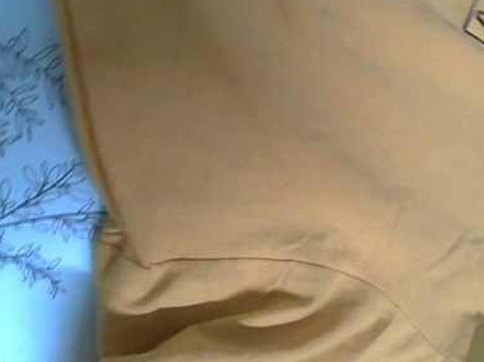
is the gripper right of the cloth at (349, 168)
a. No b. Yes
a.
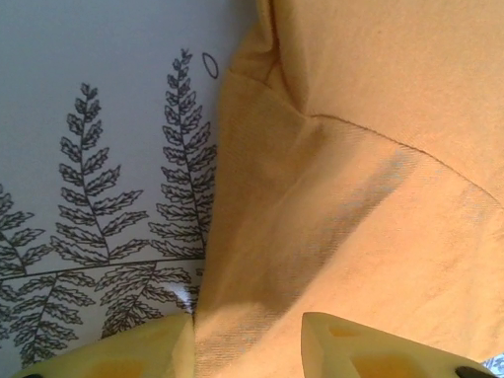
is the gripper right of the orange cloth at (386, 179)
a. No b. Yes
a.
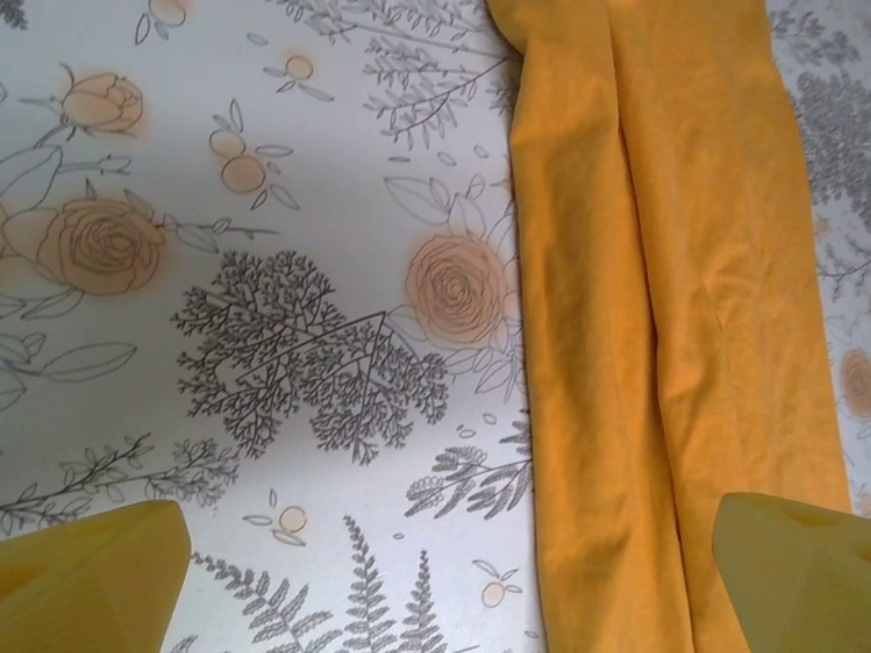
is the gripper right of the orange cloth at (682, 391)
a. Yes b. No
b.
